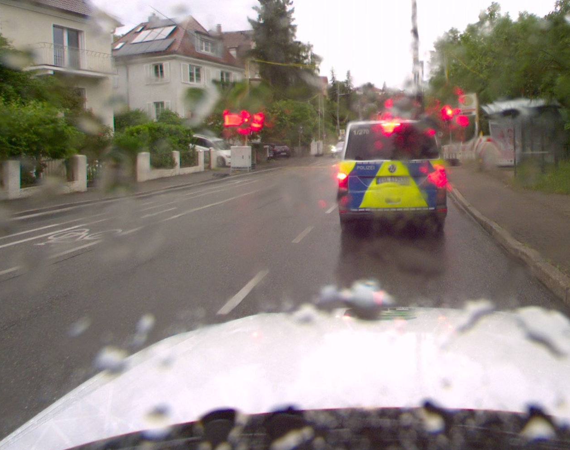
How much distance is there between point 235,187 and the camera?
1574cm

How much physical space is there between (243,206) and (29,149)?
6.86m

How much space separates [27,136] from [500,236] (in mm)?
12767

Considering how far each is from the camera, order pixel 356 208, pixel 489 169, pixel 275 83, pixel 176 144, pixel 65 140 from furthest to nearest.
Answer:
pixel 275 83 → pixel 176 144 → pixel 489 169 → pixel 65 140 → pixel 356 208

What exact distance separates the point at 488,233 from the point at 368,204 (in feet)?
6.70

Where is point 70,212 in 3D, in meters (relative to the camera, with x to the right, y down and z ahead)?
(-4.76, -0.41, 11.39)

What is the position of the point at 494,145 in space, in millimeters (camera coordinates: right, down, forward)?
(9030, -3240, 17292)

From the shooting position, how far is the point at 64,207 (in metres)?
11.9

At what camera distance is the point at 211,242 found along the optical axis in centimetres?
735

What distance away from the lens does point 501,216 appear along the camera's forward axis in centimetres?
776

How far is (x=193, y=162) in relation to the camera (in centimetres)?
2316

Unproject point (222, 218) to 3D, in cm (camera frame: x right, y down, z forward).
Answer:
(-121, -19, 969)

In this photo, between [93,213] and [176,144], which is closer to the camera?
[93,213]

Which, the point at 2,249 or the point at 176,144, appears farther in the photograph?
the point at 176,144

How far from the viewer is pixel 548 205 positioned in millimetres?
8633

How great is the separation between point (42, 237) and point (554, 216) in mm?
8868

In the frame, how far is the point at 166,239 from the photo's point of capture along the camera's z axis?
25.6 ft

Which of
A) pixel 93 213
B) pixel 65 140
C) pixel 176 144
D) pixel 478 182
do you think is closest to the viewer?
pixel 93 213

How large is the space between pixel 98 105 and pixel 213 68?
15.4 metres

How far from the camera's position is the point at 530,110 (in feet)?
41.9

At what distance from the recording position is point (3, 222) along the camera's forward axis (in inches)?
403

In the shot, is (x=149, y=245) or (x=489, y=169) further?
(x=489, y=169)

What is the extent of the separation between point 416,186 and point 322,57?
60.3 metres
